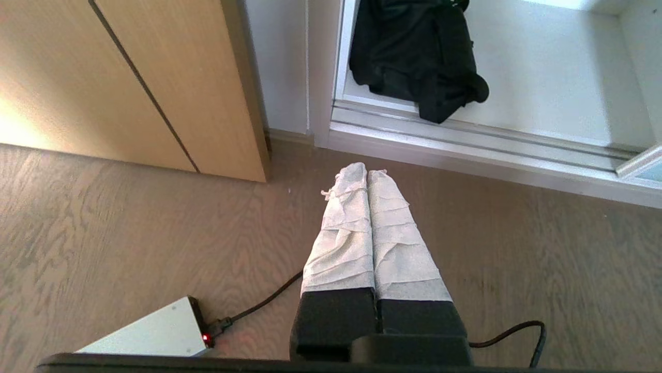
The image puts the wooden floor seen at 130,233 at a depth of 72 cm.
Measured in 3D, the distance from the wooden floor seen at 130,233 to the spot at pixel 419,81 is 71 cm.
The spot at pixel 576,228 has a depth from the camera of 80 cm.
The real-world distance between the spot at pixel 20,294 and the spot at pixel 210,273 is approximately 37 cm.
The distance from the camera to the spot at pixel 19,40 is 46 cm.
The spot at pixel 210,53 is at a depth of 43 cm.
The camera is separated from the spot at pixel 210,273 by 70 cm.
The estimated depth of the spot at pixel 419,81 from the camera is 74 cm.
